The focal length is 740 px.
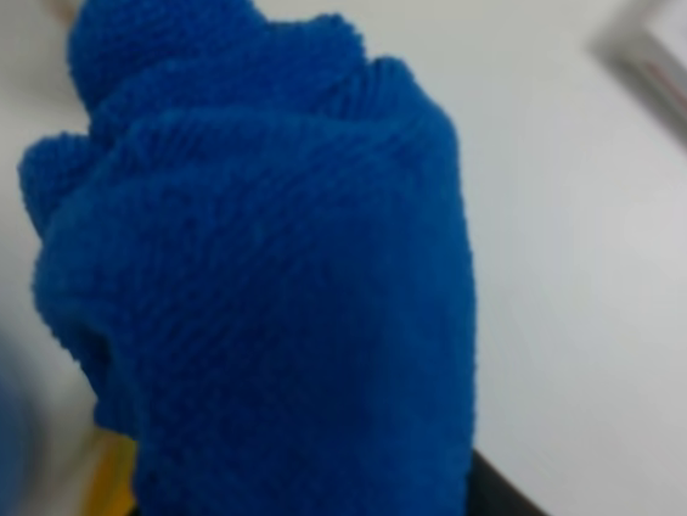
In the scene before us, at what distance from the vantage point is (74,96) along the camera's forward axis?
0.961 ft

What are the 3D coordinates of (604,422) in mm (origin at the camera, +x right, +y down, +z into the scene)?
(110, 70, 318)

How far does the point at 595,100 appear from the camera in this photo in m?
0.32

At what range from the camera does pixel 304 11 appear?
0.31 meters

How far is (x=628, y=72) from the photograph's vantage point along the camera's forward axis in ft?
1.06

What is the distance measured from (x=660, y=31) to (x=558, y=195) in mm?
78

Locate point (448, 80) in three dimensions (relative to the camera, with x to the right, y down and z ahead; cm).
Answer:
(4.4, -7.4, 31.4)

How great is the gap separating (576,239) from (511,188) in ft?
0.12

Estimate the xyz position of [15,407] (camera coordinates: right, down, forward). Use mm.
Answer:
(-127, 58, 286)

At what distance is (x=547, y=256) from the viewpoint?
31.6 centimetres

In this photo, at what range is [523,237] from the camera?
0.32m

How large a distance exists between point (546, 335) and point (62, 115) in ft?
0.71

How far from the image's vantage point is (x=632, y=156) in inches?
12.64

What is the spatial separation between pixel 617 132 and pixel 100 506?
25.7cm

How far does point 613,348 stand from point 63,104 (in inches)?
9.73

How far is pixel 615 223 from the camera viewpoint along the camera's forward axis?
1.048 ft

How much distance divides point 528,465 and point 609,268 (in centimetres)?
9.0

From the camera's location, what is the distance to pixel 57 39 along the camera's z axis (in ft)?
0.96
